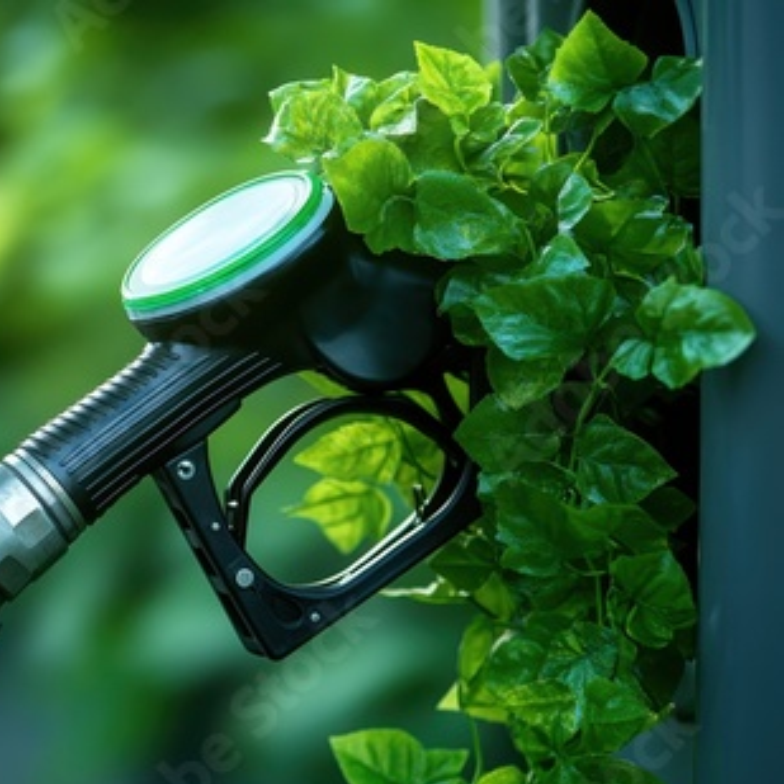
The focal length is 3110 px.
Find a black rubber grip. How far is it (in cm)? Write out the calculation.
Position in the image: (143, 419)
Opposite edges: (52, 473), (260, 353)
Span in the image = √((260 − 52)² + (473 − 353)²) = 240 px
True span ≈ 10.0 cm
Depth = focal length × true span ÷ span in the image = 3110 × 10.0 ÷ 240 = 129.6 cm
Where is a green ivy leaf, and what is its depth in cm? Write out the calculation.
Position in the image: (546, 315)
Opposite edges: (483, 323), (610, 308)
Span in the image = √((610 − 483)² + (323 − 308)²) = 128 px
True span ≈ 5.1 cm
Depth = focal length × true span ÷ span in the image = 3110 × 5.1 ÷ 128 = 123.9 cm
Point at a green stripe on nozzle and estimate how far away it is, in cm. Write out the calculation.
Position in the image: (224, 244)
Opposite edges: (125, 305), (323, 186)
Span in the image = √((323 − 125)² + (305 − 186)²) = 231 px
True span ≈ 9.7 cm
Depth = focal length × true span ÷ span in the image = 3110 × 9.7 ÷ 231 = 130.6 cm
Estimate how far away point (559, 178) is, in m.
1.26
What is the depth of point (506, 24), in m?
1.51
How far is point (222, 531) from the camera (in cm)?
131.5
